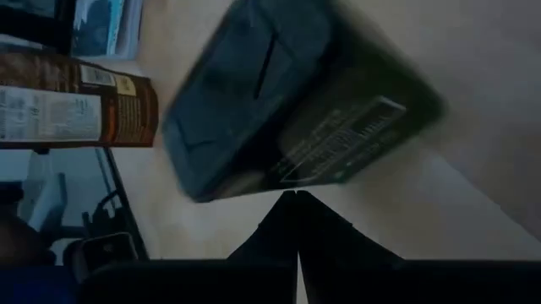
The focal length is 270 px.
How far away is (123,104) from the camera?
0.237 m

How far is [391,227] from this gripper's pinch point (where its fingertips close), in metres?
0.042

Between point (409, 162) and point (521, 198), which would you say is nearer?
point (521, 198)

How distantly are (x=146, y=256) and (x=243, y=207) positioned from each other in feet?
0.501

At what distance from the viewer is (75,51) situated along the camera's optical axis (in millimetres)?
420

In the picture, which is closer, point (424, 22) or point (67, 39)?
point (424, 22)

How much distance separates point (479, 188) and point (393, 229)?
0.035 m

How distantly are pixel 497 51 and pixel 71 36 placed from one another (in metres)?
0.603

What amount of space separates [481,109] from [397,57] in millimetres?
38

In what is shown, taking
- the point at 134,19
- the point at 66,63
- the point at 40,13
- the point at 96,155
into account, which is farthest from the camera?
the point at 40,13

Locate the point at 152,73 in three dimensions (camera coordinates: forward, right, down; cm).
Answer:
(26.8, -11.8, -7.8)

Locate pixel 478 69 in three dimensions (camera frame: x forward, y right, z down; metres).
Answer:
(0.096, 0.073, -0.030)

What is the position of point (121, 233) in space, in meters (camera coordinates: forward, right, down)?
(0.267, -0.149, 0.079)

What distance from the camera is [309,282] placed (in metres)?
0.087

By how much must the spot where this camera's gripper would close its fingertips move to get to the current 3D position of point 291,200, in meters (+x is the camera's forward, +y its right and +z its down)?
(-0.017, -0.004, -0.003)

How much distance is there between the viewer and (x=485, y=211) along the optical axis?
94mm

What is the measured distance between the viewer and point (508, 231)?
0.295 ft

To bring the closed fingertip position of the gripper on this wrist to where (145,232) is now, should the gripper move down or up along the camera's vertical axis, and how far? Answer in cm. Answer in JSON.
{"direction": "down", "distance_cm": 6.2}

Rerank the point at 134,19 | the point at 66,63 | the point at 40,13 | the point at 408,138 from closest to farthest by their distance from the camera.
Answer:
the point at 408,138, the point at 66,63, the point at 134,19, the point at 40,13

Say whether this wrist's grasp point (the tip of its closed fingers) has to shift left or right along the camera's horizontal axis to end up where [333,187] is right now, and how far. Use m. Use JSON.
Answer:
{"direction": "right", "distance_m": 0.019}

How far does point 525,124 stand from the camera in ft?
0.287

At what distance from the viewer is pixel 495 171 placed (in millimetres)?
92

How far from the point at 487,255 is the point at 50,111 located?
27.3 cm

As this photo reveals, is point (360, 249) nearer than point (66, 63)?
Yes

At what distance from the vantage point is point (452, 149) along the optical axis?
0.101 meters

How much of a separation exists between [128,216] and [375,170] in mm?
270

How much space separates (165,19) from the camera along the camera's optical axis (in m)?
0.251
